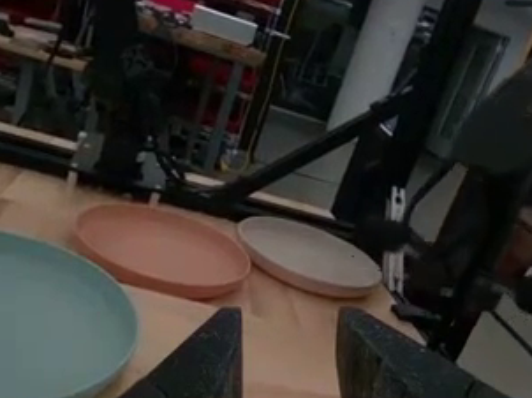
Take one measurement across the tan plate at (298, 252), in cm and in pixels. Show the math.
Physical span ≈ 18.1 cm
Edge pixels: (240, 235), (377, 281)
Apparent span = √((377 − 240)² + (281 − 235)²) = 145 px
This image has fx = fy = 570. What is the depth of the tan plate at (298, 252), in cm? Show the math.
Distance from the camera = focal length × physical span / apparent span = 570 × 18.1 / 145 = 71.2 cm
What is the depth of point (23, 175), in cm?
72.5
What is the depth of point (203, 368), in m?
0.079
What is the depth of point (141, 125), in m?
0.733
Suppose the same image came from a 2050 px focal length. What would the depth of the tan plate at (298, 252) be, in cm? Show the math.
Distance from the camera = focal length × physical span / apparent span = 2050 × 18.1 / 145 = 255.9 cm
